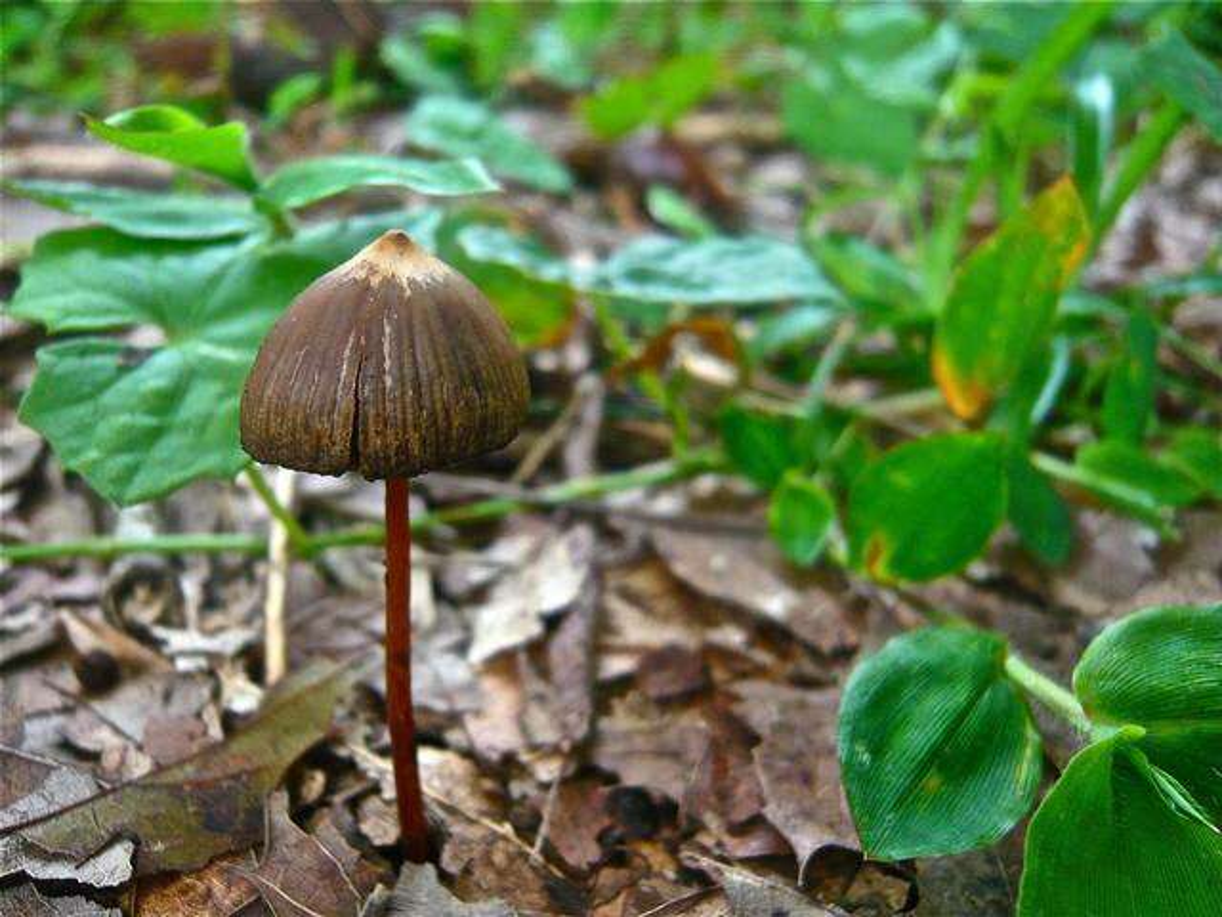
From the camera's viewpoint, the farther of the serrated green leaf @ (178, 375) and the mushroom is the serrated green leaf.
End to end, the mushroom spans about 6.4 cm.
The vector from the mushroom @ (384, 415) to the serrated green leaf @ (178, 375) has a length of 4.7 cm.
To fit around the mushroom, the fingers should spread 2.9 cm.
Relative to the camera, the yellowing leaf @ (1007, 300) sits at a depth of 24.0 cm.
